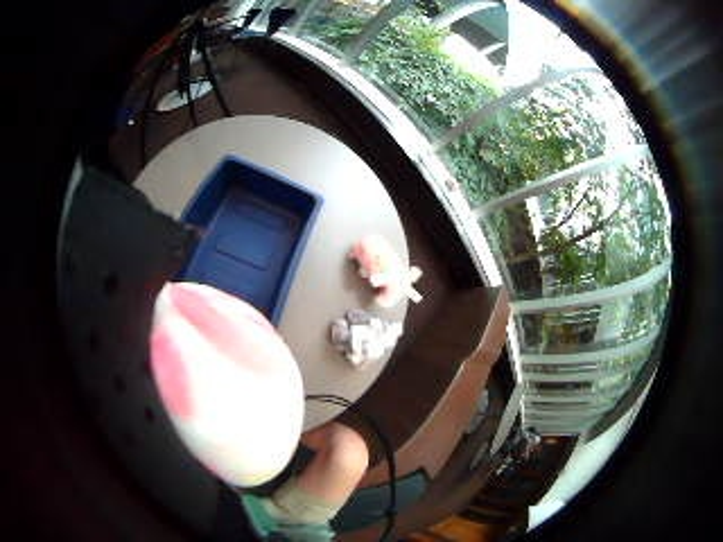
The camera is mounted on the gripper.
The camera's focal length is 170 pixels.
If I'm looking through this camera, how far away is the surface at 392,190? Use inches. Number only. 50.8
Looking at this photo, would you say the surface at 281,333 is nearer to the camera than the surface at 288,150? Yep.
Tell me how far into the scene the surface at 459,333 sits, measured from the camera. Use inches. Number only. 35.1
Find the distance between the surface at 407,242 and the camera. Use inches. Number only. 48.3
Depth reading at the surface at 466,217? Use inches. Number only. 49.8
